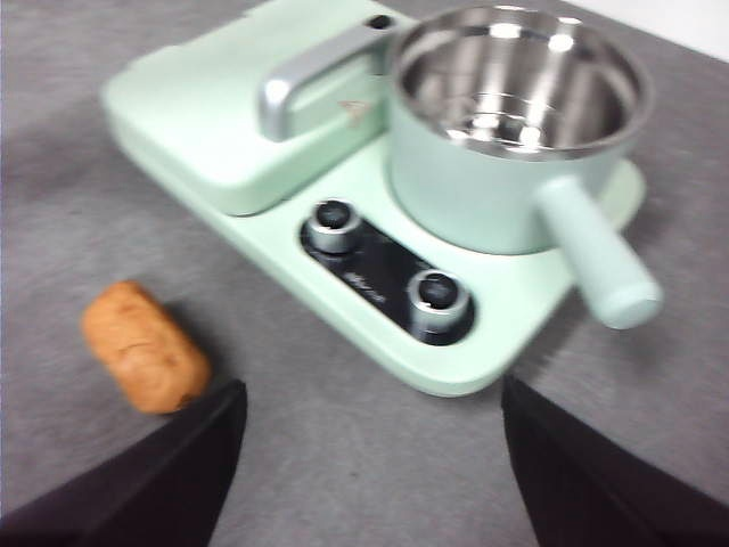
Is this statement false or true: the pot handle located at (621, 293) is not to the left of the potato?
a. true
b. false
a
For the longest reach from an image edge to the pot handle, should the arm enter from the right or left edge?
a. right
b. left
b
